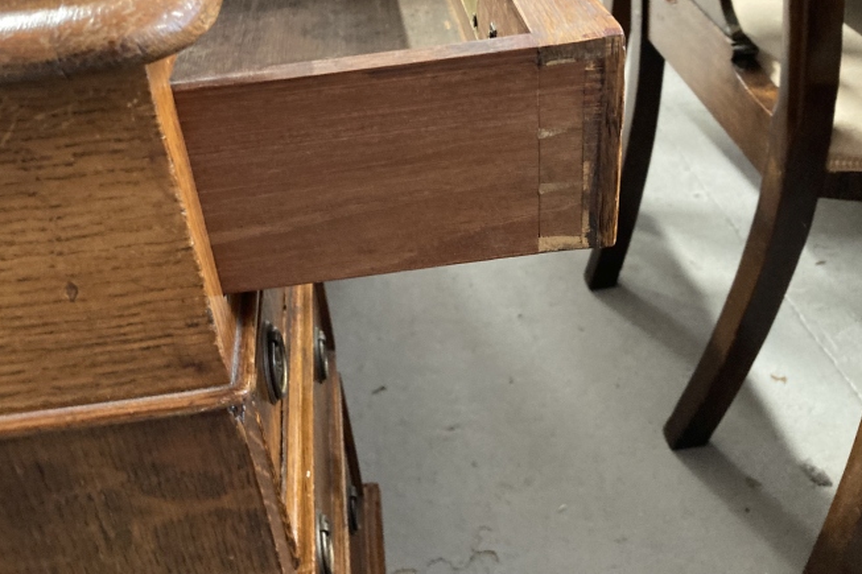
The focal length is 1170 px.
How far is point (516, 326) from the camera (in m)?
1.729
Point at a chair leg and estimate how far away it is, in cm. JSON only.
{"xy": [747, 306], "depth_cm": 127.2}
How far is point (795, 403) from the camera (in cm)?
152.5
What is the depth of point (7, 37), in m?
0.600
